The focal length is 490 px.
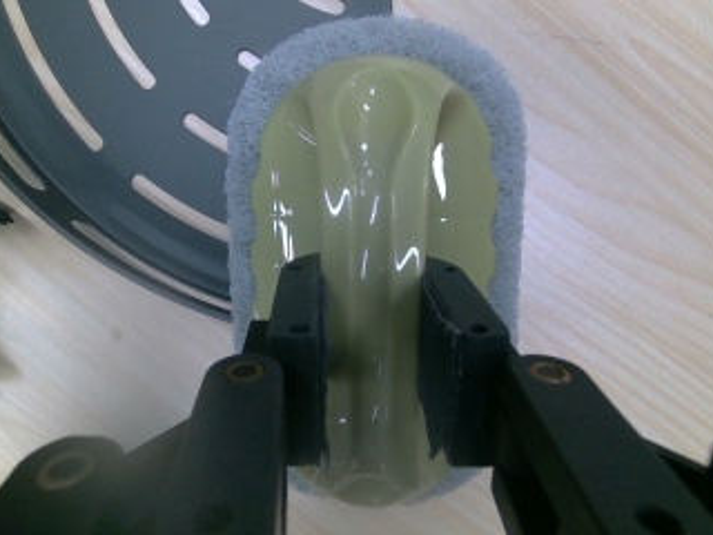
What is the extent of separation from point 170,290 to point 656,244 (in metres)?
0.246

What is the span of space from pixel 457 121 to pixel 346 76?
3.2 centimetres

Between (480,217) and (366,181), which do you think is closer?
(366,181)

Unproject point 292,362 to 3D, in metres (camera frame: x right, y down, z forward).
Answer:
(-0.010, 0.015, 0.076)

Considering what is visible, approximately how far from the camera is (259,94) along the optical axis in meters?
0.113

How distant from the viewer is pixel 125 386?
0.249m

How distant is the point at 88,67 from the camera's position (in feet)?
0.755

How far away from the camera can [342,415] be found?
10.0 centimetres

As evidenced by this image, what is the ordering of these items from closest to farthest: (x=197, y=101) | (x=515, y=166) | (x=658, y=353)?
1. (x=515, y=166)
2. (x=197, y=101)
3. (x=658, y=353)

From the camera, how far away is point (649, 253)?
9.87 inches

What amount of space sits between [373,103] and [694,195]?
223 mm

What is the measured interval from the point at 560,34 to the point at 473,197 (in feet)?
0.532

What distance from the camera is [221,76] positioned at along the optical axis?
0.758 feet

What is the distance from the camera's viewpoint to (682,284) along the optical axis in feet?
0.830

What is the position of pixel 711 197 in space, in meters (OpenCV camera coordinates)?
(0.174, -0.034, 0.248)

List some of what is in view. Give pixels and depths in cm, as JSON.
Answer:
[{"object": "slotted dark rack", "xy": [74, 134], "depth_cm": 23.3}]

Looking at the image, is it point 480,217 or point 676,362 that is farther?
point 676,362

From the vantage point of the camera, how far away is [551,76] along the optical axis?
0.782ft
